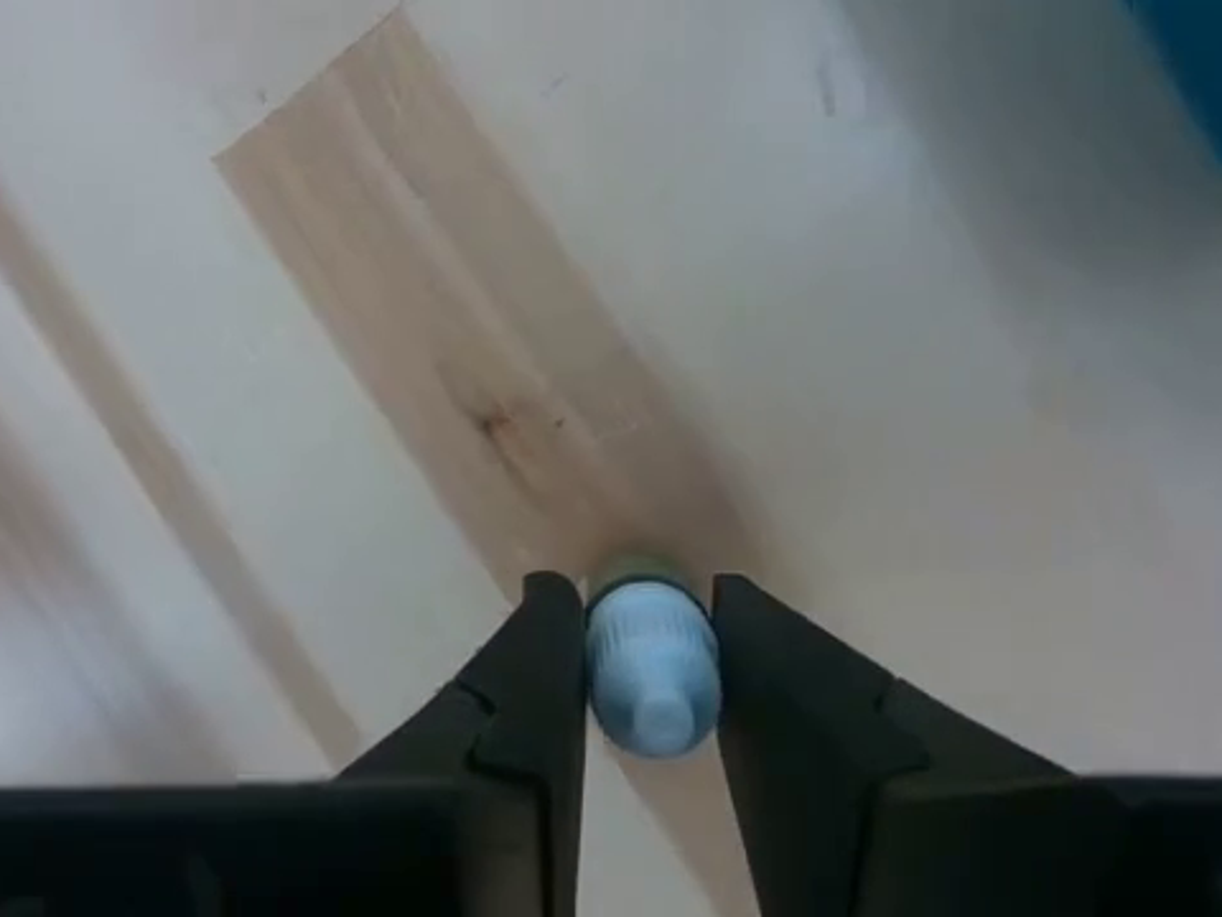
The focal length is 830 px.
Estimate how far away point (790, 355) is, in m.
0.123
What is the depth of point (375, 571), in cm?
13.9
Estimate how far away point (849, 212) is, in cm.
11.9
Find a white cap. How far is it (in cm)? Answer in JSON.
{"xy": [650, 638], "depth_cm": 9.1}
